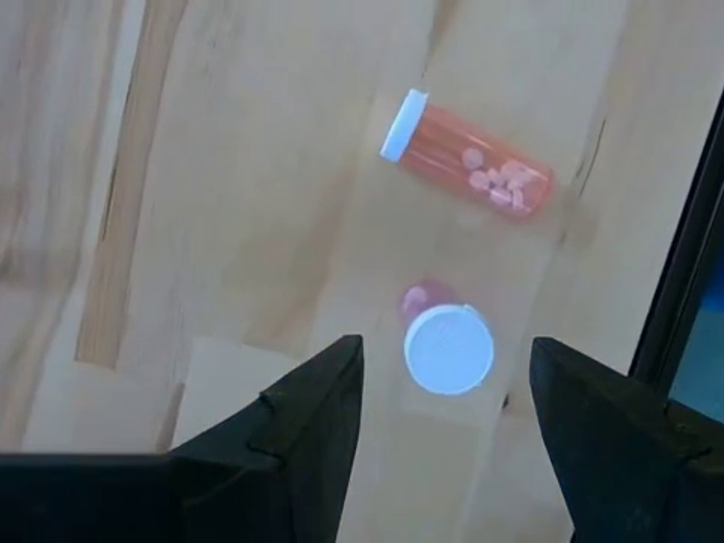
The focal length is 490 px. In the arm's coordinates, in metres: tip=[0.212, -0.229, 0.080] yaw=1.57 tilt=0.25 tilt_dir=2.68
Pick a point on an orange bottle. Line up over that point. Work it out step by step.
Orange bottle: pixel (436, 145)
Spot straight below the gripper: (428, 318)
Error right in the picture ≈ 0.011 m
Error up in the picture ≈ 0.061 m
Picture right, in the arm's axes = (cos(yaw), sin(yaw)) = (cos(1.57), sin(1.57)) = (0.001, 1.000)
Picture up, in the arm's axes = (-sin(yaw), cos(yaw)) = (-1.000, 0.001)
Move = error right · picture right + error up · picture up = 0.011 · (0.001, 1.000) + 0.061 · (-1.000, 0.001) = (-0.061, 0.011) m
New position = tip + move = (0.212, -0.229) + (-0.061, 0.011) = (0.151, -0.218) m
Distance to move = √((-0.061)² + 0.011²) = 0.062 m
Lined up already (within 0.02 m)? 0.062 ≥ 0.02, so no
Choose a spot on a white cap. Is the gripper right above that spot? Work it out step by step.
White cap: pixel (450, 352)
Spot straight below the gripper: (428, 318)
Error right in the picture ≈ 0.007 m
Error up in the picture ≈ -0.011 m
Picture right, in the arm's axes = (cos(yaw), sin(yaw)) = (cos(1.57), sin(1.57)) = (0.001, 1.000)
Picture up, in the arm's axes = (-sin(yaw), cos(yaw)) = (-1.000, 0.001)
Move = error right · picture right + error up · picture up = 0.007 · (0.001, 1.000) + (-0.011) · (-1.000, 0.001) = (0.011, 0.007) m
New position = tip + move = (0.212, -0.229) + (0.011, 0.007) = (0.223, -0.222) m
Distance to move = √(0.011² + 0.007²) = 0.013 m
Lined up (within 0.02 m)? 0.013 < 0.02, so yes
